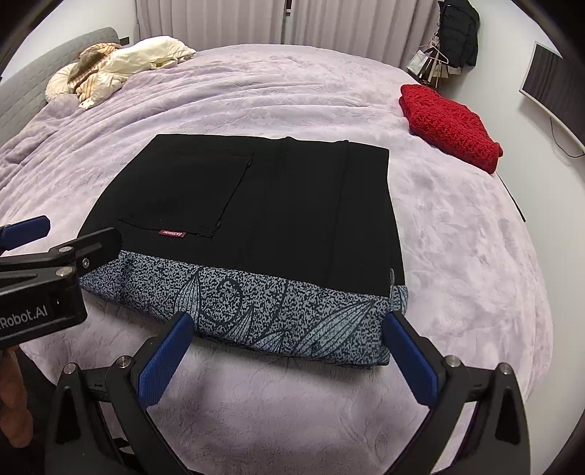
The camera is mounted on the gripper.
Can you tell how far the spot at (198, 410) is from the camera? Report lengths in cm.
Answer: 11.9 centimeters
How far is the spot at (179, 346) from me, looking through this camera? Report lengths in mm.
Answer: 88 millimeters
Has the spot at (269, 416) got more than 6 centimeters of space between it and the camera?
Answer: yes
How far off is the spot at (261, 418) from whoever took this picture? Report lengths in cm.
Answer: 12.2 centimeters
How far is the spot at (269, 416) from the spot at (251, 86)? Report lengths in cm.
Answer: 58.7 centimeters
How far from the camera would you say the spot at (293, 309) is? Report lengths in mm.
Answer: 122 millimeters
